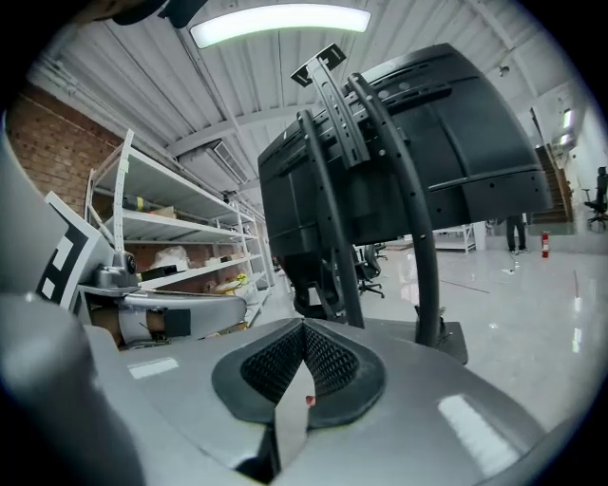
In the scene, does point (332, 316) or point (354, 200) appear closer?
point (354, 200)

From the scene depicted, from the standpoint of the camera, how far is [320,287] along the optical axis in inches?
45.09

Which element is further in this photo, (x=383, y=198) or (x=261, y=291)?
(x=261, y=291)

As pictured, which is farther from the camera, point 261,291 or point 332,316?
point 261,291

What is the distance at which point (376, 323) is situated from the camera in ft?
1.855

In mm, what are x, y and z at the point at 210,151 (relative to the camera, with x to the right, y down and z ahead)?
(-1327, -1316, 1587)

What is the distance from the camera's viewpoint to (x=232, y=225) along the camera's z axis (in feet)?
10.225

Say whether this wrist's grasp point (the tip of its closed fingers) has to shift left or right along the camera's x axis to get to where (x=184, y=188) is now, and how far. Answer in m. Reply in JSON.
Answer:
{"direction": "left", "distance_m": 1.155}

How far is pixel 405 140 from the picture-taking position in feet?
0.992

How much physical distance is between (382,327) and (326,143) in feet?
2.439

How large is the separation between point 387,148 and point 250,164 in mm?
3006

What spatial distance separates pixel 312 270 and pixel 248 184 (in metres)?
3.013

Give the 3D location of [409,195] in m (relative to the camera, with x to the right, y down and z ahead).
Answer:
(0.219, -0.105, 0.253)

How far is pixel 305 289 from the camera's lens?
3.906 ft

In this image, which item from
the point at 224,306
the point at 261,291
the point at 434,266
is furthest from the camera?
the point at 261,291

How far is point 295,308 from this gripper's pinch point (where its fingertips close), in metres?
1.261

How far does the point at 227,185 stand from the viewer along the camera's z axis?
261.9 cm

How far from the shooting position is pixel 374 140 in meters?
0.351

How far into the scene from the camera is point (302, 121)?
39.4 cm

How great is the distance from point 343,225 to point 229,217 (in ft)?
8.699

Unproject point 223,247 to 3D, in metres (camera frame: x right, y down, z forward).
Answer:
(-1.649, 0.043, 2.683)

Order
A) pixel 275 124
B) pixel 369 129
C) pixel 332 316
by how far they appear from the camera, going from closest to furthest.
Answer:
pixel 369 129 < pixel 332 316 < pixel 275 124

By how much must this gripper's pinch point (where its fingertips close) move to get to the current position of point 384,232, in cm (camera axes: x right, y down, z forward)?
(23.2, -9.0, 27.2)

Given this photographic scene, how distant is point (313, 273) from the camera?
1159mm

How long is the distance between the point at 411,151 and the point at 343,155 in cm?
20.4

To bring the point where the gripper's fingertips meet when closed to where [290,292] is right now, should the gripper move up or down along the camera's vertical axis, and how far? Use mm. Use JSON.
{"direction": "down", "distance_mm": 1026}

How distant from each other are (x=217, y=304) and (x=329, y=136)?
518 millimetres
